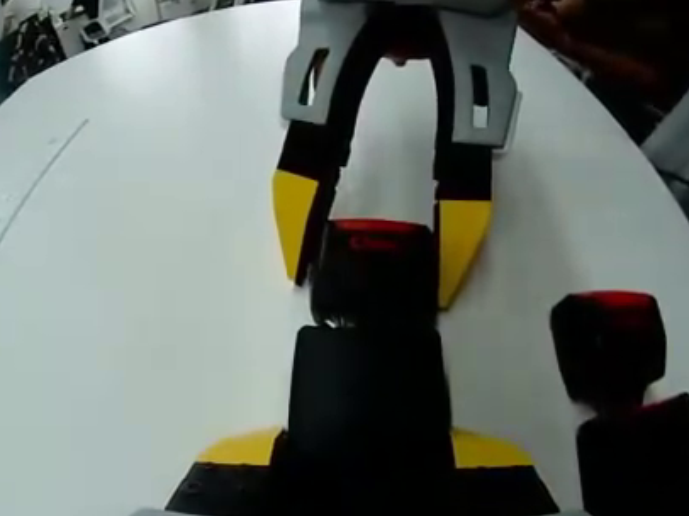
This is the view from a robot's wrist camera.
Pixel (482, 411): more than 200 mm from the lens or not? No.
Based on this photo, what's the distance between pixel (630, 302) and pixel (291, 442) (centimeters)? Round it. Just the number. 14
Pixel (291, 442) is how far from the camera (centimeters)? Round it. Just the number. 10
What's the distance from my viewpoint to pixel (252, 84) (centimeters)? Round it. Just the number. 31
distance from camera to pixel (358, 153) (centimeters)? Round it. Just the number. 23
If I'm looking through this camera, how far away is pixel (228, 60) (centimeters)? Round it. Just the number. 36
